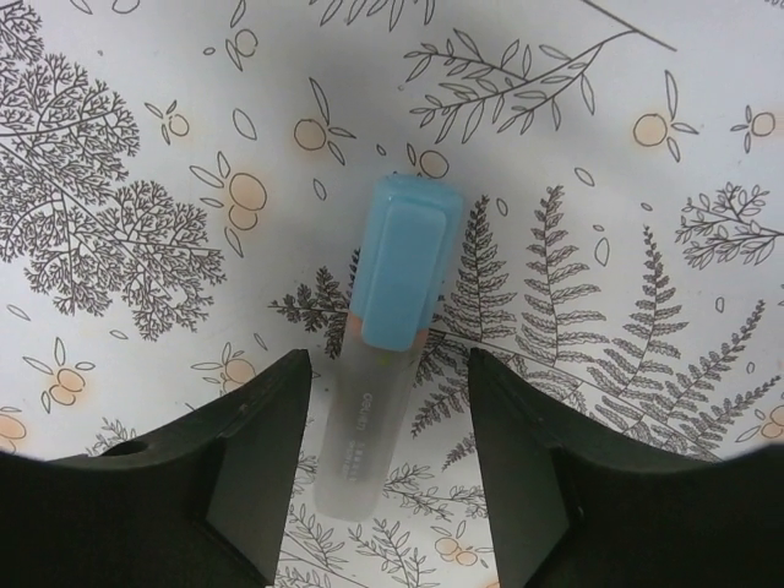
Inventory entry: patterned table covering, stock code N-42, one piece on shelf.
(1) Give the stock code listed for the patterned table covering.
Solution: The stock code listed is N-42.
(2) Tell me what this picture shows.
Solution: A pen-like item with a blue cap and a translucent grey body lies on a white surface printed with plants, with two black gripper jaws at the bottom edge.
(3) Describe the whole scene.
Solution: A white surface is covered with dark line drawings of ferns, leafy sprigs and small pale-orange berries. A slender item with a light blue top and a cloudy grey lower part rests near the middle, slightly tilted. Two black gripper jaws reach in from the bottom, one on each side of its lower part.
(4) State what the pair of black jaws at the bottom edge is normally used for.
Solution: They are normally used to grip and pick up objects.
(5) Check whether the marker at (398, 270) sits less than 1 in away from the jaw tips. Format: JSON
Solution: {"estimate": false}
